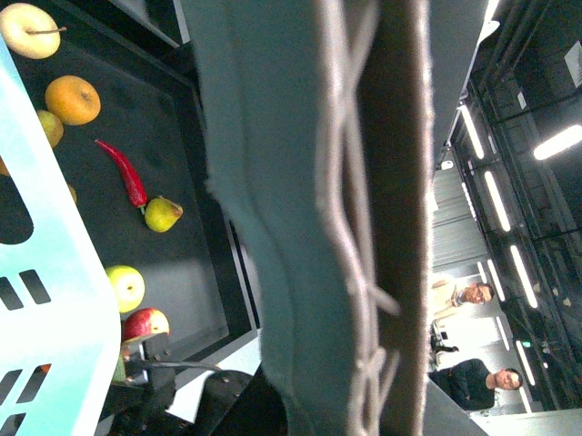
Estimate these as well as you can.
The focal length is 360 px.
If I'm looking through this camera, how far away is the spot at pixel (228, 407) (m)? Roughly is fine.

From the lens, the spot at pixel (228, 407) is about 0.06 meters away.

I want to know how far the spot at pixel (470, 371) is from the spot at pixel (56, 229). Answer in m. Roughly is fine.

The vector from the spot at pixel (470, 371) to the spot at pixel (56, 229) has a length of 0.21 meters.

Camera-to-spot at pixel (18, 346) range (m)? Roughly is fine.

The camera sees the spot at pixel (18, 346) at a depth of 0.22 meters.

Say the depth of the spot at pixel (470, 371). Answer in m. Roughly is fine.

Judging by eye, the spot at pixel (470, 371) is 0.07 meters from the camera.

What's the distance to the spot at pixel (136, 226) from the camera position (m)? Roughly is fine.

In this image, the depth of the spot at pixel (136, 226) is roughly 0.71 meters.

